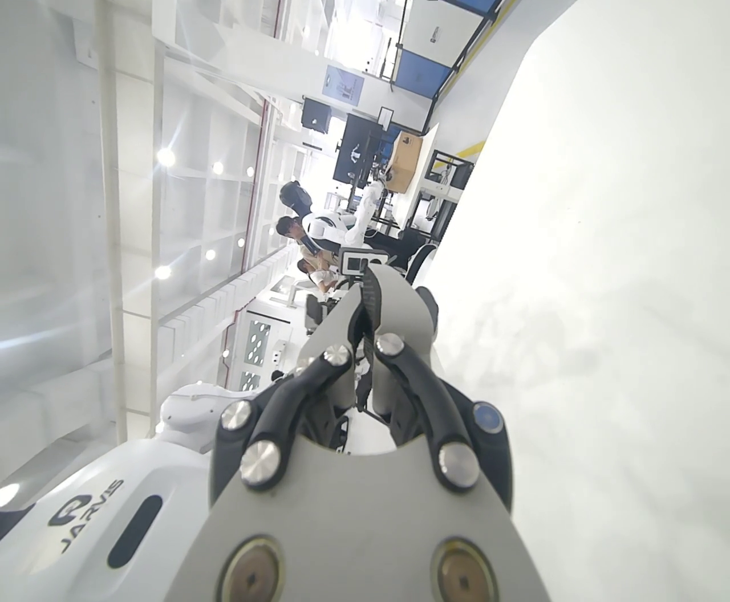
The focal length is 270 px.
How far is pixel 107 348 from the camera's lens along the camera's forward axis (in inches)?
129.83

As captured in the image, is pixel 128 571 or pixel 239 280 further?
pixel 239 280

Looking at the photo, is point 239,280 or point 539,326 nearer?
point 539,326

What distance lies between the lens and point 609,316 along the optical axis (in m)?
0.204

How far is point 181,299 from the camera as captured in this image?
4.180m

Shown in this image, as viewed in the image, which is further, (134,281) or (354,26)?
(354,26)

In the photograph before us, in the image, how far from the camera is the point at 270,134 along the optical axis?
4955 millimetres

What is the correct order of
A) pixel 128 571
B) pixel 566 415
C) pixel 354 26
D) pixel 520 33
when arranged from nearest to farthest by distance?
pixel 566 415
pixel 128 571
pixel 520 33
pixel 354 26

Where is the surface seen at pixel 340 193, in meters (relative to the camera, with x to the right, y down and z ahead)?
(-0.581, -2.030, 5.440)

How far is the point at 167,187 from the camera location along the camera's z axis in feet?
11.190

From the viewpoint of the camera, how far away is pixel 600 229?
23.4 cm

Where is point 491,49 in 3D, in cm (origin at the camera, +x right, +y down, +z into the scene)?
(124.7, -243.7, 259.0)

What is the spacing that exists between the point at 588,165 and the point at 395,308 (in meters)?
0.307

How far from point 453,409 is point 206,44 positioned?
4.554 m

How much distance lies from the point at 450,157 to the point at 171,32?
9.735 feet

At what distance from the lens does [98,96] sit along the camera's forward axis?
2.460m

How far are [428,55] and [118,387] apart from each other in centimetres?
634.3

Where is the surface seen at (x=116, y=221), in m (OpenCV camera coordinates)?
(-2.775, -0.746, 2.774)

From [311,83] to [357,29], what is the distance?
7.001 feet

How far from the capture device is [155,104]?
8.264ft

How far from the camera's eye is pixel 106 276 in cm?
303.5

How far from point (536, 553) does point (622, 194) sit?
0.997ft

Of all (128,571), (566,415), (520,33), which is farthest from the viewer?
(520,33)
